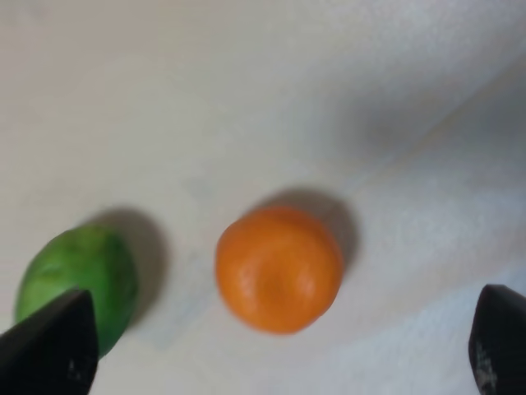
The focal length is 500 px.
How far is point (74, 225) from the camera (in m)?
0.261
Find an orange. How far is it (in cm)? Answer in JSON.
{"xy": [279, 269], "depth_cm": 22.8}
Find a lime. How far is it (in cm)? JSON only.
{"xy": [78, 278], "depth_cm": 23.2}
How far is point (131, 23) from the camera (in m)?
0.255
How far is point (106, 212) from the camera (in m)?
0.260
